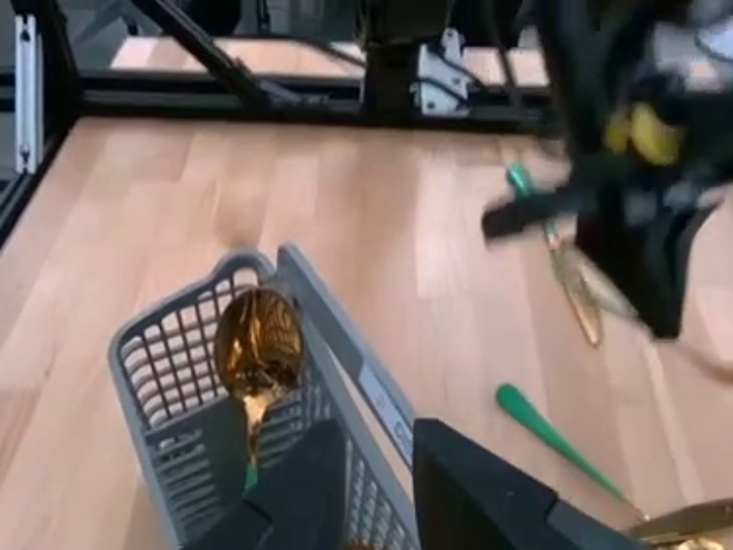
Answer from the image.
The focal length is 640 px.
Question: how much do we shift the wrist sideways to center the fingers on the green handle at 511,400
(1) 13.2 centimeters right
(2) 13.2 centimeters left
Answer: (1)

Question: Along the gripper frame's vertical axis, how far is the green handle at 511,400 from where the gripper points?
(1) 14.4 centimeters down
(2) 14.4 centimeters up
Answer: (1)

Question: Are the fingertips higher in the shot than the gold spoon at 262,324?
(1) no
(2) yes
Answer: (1)

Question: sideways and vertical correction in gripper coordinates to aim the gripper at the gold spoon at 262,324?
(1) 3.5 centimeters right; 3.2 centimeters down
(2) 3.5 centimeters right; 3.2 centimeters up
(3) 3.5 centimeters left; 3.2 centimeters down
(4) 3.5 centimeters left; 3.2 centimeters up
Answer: (3)

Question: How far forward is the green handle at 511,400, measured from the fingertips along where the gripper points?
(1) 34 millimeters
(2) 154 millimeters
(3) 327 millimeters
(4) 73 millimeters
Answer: (3)

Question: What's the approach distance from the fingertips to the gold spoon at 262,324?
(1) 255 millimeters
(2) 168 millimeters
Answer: (2)

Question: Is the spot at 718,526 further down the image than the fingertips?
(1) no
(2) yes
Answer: (2)

